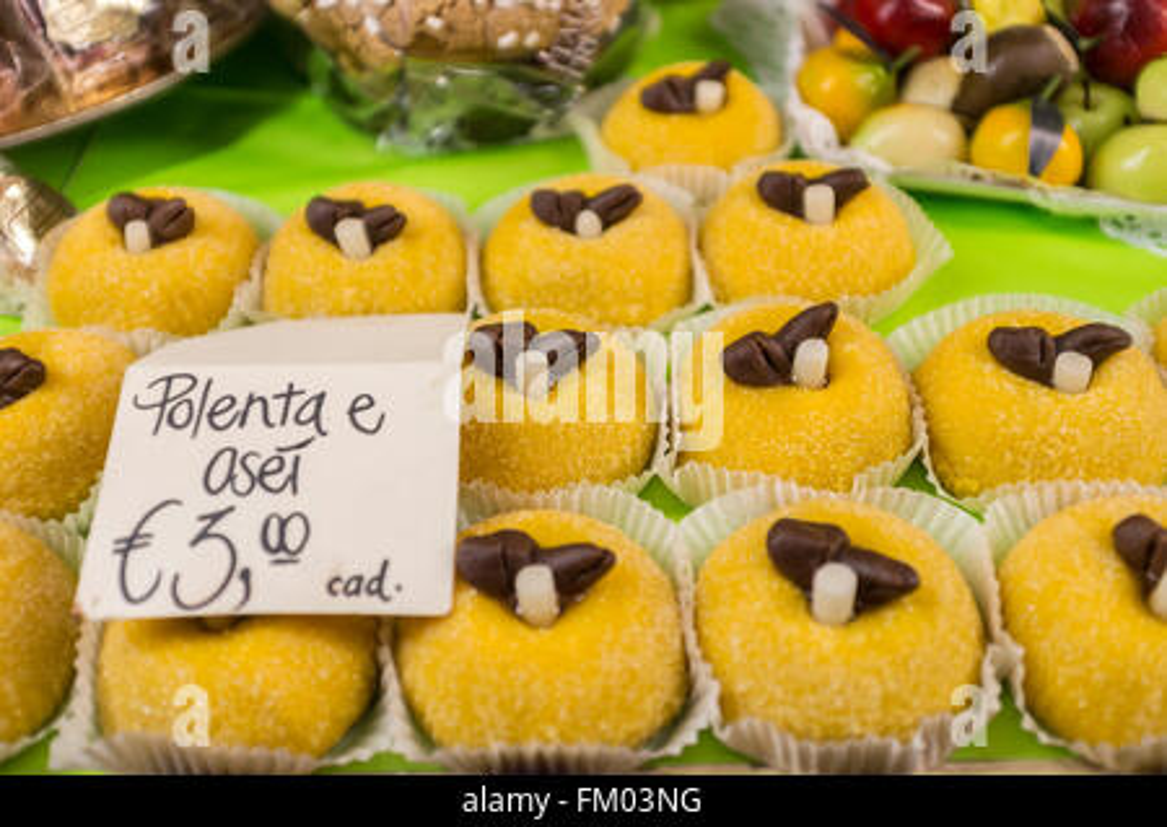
real distance the sugar-coated dessert seen at (548, 639) to the handwritten price sign seen at (281, 475): 7.3 cm.
the white paper cup liner seen at (198, 758) real-world length: 7.1 cm.
width (the handwritten price sign): 8.7 cm.
